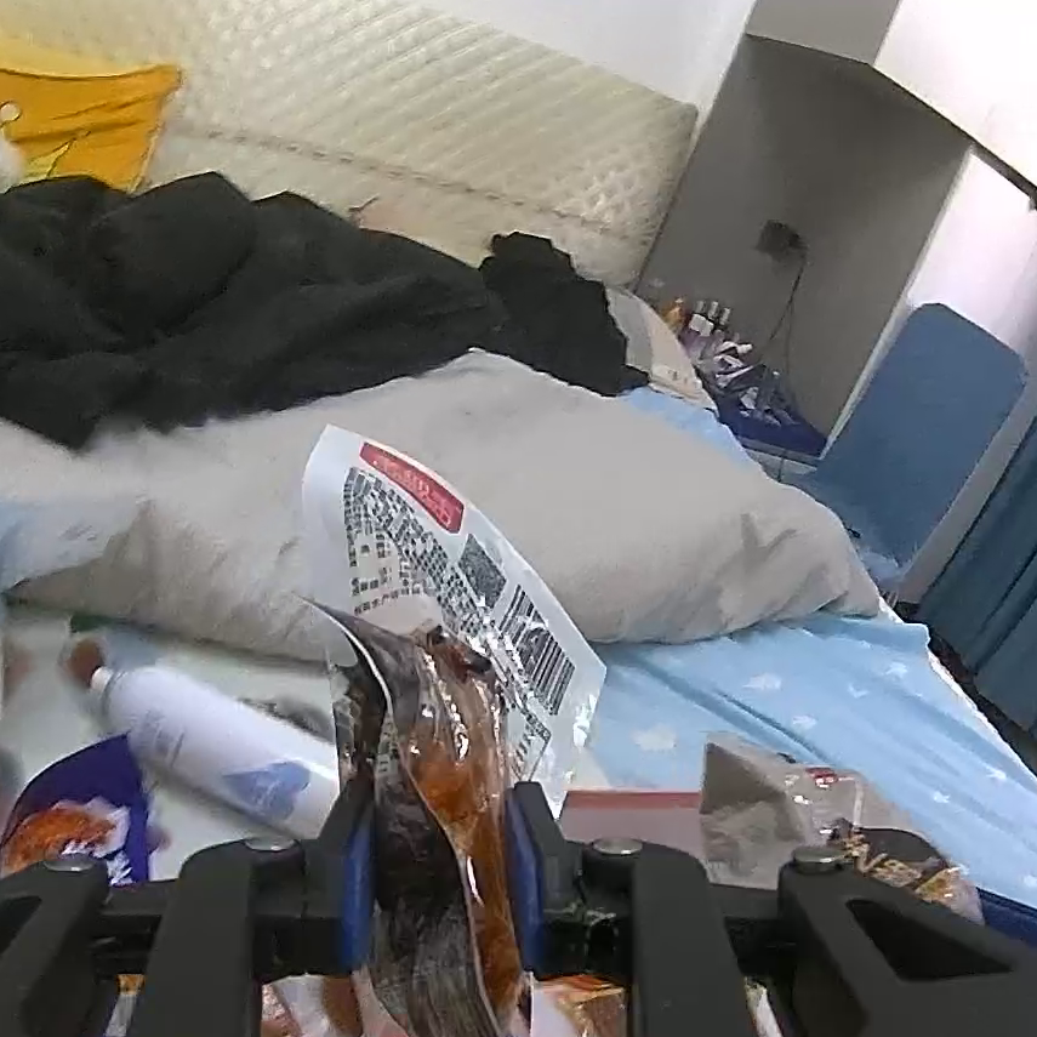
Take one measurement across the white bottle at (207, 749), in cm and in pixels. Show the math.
Physical span ≈ 5.9 cm
Edges: (191, 784), (232, 698)
Apparent span = √((232 - 191)² + (784 - 698)²) = 95 px
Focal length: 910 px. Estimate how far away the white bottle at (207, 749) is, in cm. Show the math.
Distance from the camera = focal length · physical span / apparent span = 910 · 5.9 / 95 = 56.5 cm
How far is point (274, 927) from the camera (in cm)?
9.4
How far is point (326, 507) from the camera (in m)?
0.184
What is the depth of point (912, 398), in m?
1.775
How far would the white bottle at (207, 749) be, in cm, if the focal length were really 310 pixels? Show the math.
Distance from the camera = focal length · physical span / apparent span = 310 · 5.9 / 95 = 19.3 cm
